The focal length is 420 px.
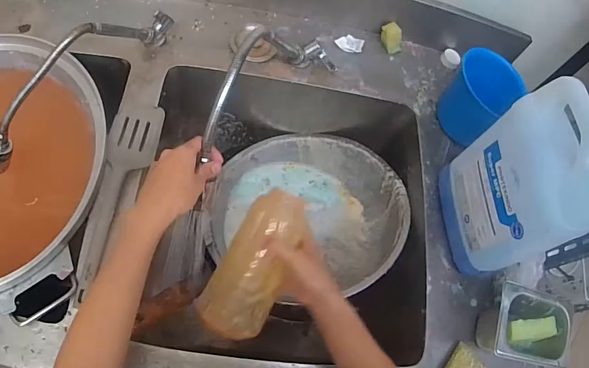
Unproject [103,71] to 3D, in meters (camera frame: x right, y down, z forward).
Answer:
(-0.316, -0.190, 0.640)

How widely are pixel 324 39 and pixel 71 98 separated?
1.604ft

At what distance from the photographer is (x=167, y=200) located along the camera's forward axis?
433 millimetres

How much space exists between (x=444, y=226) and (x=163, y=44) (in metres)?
0.568

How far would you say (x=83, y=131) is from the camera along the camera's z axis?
72.0cm

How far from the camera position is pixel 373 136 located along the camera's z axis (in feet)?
2.681

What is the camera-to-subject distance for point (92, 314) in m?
0.352

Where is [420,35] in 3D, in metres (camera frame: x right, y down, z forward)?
(0.272, -0.304, 0.822)

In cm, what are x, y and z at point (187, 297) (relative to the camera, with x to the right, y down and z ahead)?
(-15.7, 17.1, 60.3)

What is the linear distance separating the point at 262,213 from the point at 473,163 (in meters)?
0.317

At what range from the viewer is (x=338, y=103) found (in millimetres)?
765

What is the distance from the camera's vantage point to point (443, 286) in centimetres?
62.9

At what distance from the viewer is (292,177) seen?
89.3 centimetres

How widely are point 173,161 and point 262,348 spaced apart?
21.70 inches

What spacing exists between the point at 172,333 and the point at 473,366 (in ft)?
1.781

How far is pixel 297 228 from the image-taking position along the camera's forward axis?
57.0 centimetres

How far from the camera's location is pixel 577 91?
43.2cm
